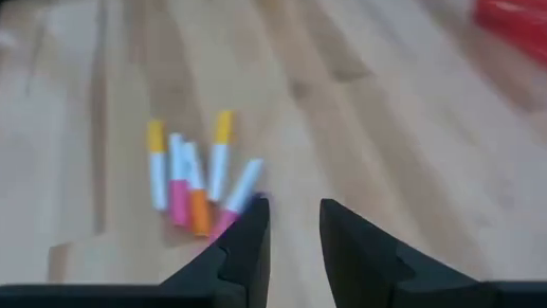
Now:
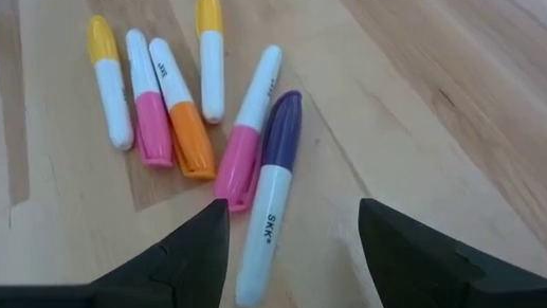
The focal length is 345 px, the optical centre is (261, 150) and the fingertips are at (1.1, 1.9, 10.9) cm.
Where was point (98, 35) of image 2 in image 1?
[153, 135]
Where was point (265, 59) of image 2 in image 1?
[249, 169]
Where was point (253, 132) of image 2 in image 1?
[234, 215]
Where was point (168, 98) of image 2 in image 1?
[190, 185]
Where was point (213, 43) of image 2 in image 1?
[220, 154]
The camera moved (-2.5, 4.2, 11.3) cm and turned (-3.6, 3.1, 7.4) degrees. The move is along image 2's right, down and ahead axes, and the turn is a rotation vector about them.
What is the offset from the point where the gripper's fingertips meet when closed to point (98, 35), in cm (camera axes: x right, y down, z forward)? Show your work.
In image 1: (153, 135)
Lens distortion: small
Without the rotation = (153, 135) rotated by (3.6, -3.1, -7.4) degrees = (129, 128)
Parallax in y = 128 - 35 = 93 px
Pixels from centre = 128 - 150 = -22 px
Depth = (focal length · move down - pixels from centre · move ahead) / parallax = (345 · 4.2 - (-22) · 11.3) / 93 = (1449 - (-248.6)) / 93 = 1697.6 / 93 = 18.3 cm
Right of the camera = (x - centre x) · depth / focal length = (98 - 261) · 18.3 / 345 = -8.6 cm
Down from the camera = (y - centre y) · depth / focal length = (35 - 150) · 18.3 / 345 = -6.1 cm
Offset = (right, down, depth) - fingertips = (-8.6, -6.1, 18.3) - (1.1, 1.9, 10.9) = (-9.7, -8.0, 7.4) cm
Between the fingers? no
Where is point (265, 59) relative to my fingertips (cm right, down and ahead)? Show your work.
In image 1: (249, 169)
Lens distortion: small
Without the rotation = (249, 169) rotated by (3.6, -3.1, -7.4) degrees = (231, 150)
Parallax in y = 150 - 59 = 91 px
Pixels from centre = 150 - 150 = 0 px
Depth = (focal length · move down - pixels from centre · move ahead) / parallax = (345 · 4.2 - 0 · 11.3) / 91 = (1449 - 0) / 91 = 1449 / 91 = 15.9 cm
Right of the camera = (x - centre x) · depth / focal length = (265 - 261) · 15.9 / 345 = 0.2 cm
Down from the camera = (y - centre y) · depth / focal length = (59 - 150) · 15.9 / 345 = -4.2 cm
Offset = (right, down, depth) - fingertips = (0.2, -4.2, 15.9) - (1.1, 1.9, 10.9) = (-0.9, -6.1, 5.0) cm
Between the fingers? no
